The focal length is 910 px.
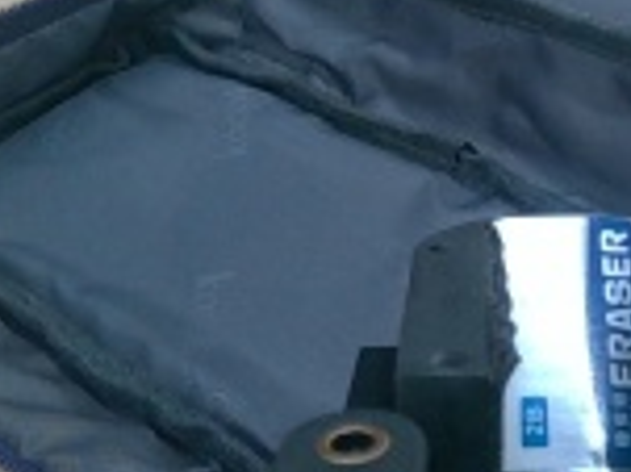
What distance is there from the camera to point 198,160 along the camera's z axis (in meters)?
0.251

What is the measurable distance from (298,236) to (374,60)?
0.186 ft

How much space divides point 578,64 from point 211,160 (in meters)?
0.100

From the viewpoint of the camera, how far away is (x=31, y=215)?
0.244m

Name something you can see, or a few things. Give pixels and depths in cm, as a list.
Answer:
- eraser (574, 373): 9.7 cm

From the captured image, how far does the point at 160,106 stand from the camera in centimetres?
26.6

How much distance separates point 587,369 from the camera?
0.318ft

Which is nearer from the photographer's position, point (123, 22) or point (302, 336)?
point (302, 336)

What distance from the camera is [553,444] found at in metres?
0.092

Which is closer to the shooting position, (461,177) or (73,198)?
(461,177)

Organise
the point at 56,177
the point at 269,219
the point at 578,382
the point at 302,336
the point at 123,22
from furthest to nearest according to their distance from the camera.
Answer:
the point at 123,22 > the point at 56,177 > the point at 269,219 > the point at 302,336 > the point at 578,382

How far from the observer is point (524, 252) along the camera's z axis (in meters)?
0.111

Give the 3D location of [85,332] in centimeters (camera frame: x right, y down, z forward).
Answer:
(-4.9, 2.2, 21.6)

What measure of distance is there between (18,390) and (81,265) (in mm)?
46

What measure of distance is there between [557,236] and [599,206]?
107mm

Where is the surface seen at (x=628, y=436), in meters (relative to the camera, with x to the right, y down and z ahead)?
(0.033, 0.021, 0.091)

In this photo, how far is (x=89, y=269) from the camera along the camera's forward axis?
0.754ft

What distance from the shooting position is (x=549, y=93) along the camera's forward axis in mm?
215
